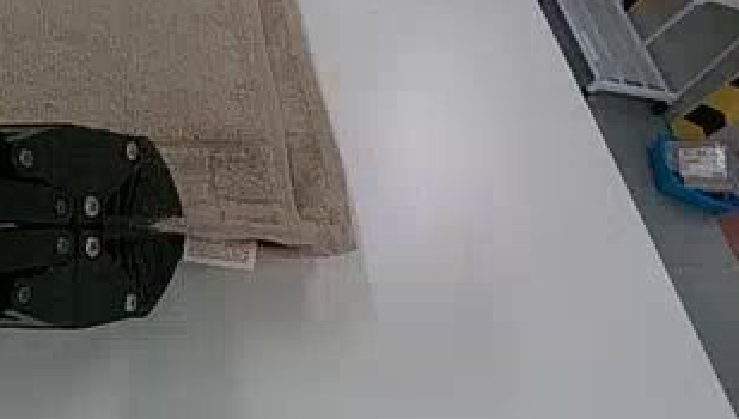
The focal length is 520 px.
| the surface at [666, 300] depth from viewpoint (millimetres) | 308 |
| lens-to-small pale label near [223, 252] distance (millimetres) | 214 |
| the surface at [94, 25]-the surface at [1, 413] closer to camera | surface at [1, 413] |
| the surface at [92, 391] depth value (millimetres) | 177 |
